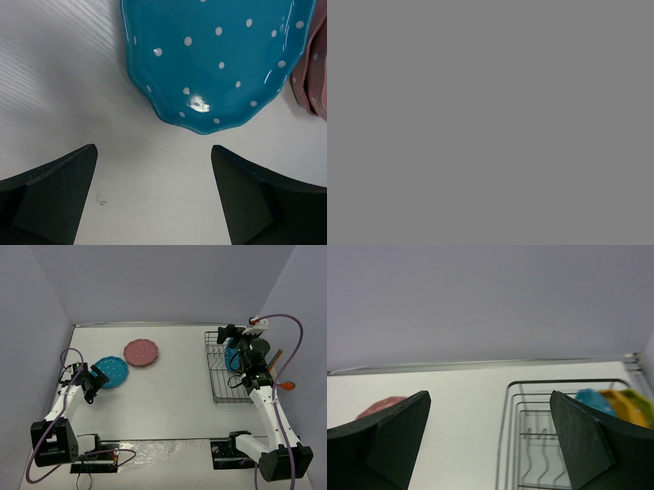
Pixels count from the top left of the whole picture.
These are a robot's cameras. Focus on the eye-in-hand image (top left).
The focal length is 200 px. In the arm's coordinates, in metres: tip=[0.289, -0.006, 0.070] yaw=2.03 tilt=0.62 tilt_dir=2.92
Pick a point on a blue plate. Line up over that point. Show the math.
Blue plate: pixel (219, 56)
Going straight down, the gripper lands at: (132, 121)
Offset right in the image ~ 0.087 m
Offset up in the image ~ 0.059 m
Image right, in the arm's axes = (cos(yaw), sin(yaw)) = (cos(2.03), sin(2.03)) = (-0.443, 0.896)
Image up, in the arm's axes = (-sin(yaw), cos(yaw)) = (-0.896, -0.443)
Move = offset right * image right + offset up * image up = 0.087 * (-0.443, 0.896) + 0.059 * (-0.896, -0.443) = (-0.091, 0.052) m
Target = tip + move = (0.289, -0.006) + (-0.091, 0.052) = (0.198, 0.046) m
Length of the move = sqrt((-0.091)**2 + 0.052**2) = 0.105 m
Already lined up (within 0.02 m)? 0.105 >= 0.02, so no
